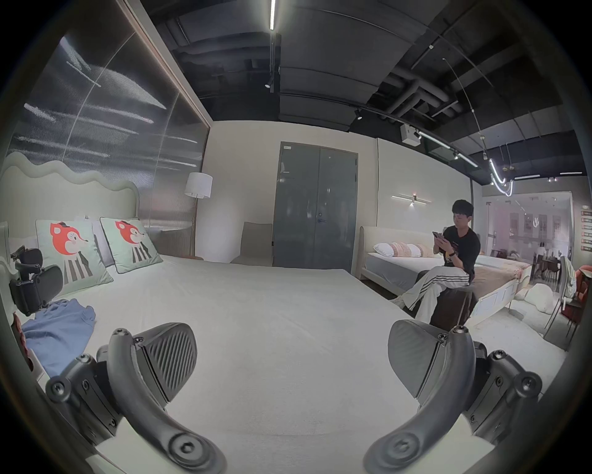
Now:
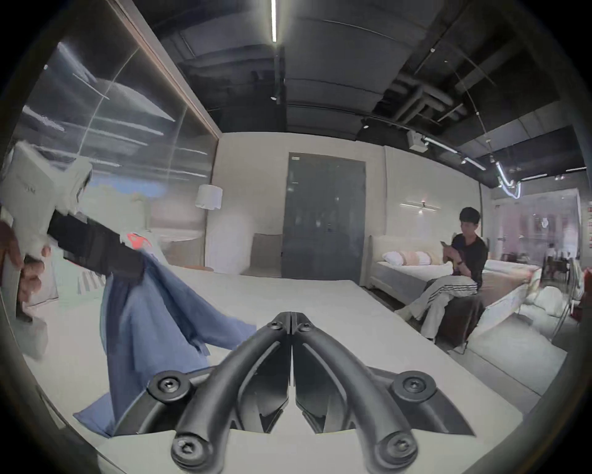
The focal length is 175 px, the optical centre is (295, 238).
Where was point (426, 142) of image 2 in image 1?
[420, 136]
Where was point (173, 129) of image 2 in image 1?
[163, 117]
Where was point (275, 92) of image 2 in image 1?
[269, 80]
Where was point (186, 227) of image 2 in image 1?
[175, 217]
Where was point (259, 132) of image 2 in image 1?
[251, 121]
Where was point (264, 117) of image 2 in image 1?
[256, 106]
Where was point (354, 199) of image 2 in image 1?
[346, 190]
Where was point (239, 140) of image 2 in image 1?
[230, 129]
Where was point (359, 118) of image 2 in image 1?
[352, 109]
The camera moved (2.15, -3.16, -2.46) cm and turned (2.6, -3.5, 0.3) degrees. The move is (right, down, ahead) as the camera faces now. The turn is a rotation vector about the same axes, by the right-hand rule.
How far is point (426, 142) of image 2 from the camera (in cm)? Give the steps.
Match in image 1: (420, 136)
Lens distortion: too large to triangulate
Depth by eye: about 215.0 cm
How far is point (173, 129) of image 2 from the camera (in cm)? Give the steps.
Match in image 1: (163, 117)
Lens distortion: too large to triangulate
Depth by eye: about 154.6 cm
